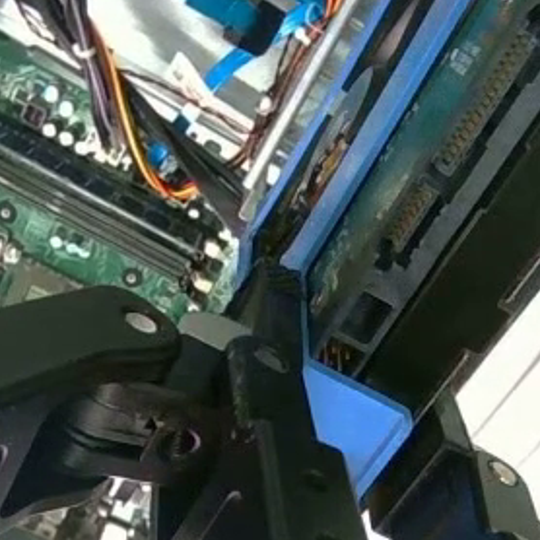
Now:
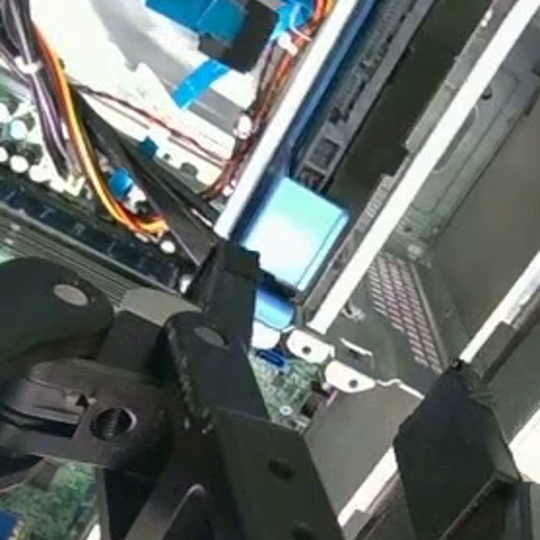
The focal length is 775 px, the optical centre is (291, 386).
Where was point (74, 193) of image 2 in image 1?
[114, 164]
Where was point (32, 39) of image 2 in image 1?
[88, 30]
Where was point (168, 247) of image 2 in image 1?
[193, 214]
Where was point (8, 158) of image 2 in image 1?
[57, 133]
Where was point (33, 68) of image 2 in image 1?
[88, 54]
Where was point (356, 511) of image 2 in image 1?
hidden
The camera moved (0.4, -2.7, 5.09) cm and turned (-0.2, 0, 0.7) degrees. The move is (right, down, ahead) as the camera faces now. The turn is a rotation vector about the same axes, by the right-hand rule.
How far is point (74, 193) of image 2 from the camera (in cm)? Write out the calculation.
In image 1: (114, 164)
Lens distortion: small
Without the rotation = (114, 164) rotated by (0.2, 0, -0.7) degrees = (111, 163)
Shift in x = 111 − 74 = 37 px
Pixels from centre = 111 − 291 = -180 px
Depth = (focal length × move right − pixels from centre × move ahead) ÷ shift = (775 × 0.4 − (-180) × 5.09) ÷ 37 = (310 − (-916.2)) ÷ 37 = 1226.2 ÷ 37 = 33.1 cm
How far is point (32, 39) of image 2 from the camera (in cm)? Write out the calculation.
In image 1: (88, 30)
Lens distortion: small
Without the rotation = (88, 30) rotated by (0.2, 0, -0.7) degrees = (83, 29)
Shift in x = 83 − 32 = 51 px
Pixels from centre = 83 − 291 = -208 px
Depth = (focal length × move right − pixels from centre × move ahead) ÷ shift = (775 × 0.4 − (-208) × 5.09) ÷ 51 = (310 − (-1058.72)) ÷ 51 = 1368.72 ÷ 51 = 26.8 cm
